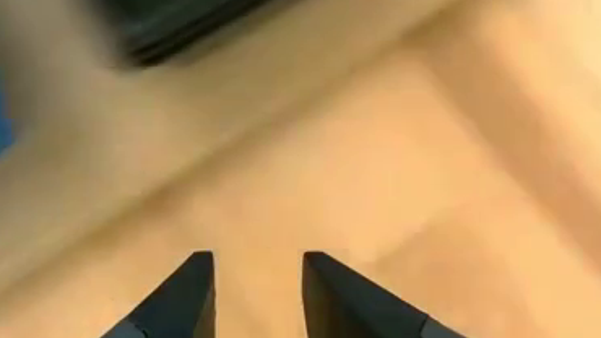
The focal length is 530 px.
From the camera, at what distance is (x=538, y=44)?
23.0 cm

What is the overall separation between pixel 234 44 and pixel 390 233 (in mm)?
95

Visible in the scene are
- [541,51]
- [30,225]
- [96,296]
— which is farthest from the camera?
[541,51]

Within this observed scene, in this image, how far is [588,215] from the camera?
222 millimetres

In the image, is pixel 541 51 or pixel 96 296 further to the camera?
pixel 541 51

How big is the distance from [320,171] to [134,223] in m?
0.08

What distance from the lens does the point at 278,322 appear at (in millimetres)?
203

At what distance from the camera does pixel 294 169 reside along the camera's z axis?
21.2cm

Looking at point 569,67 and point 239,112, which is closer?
point 239,112

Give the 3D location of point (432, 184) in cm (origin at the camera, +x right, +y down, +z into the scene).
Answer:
(5.0, 0.6, 21.7)

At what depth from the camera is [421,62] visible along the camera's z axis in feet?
0.73

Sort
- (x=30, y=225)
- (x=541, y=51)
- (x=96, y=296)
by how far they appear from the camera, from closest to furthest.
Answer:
(x=30, y=225) < (x=96, y=296) < (x=541, y=51)

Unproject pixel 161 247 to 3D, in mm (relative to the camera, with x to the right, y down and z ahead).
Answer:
(-55, 31, 202)

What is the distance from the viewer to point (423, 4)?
18.3cm

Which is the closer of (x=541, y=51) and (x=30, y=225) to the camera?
(x=30, y=225)

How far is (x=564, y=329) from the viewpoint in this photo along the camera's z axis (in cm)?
21.4

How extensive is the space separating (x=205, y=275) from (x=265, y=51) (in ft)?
0.34

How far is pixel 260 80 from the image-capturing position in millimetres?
174

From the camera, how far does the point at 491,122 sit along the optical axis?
0.733ft

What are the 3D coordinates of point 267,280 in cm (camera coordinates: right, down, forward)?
(-1.3, 4.3, 20.5)

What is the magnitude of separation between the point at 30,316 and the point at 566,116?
226mm

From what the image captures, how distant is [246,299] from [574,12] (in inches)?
6.90

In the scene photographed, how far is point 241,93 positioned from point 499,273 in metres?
0.12
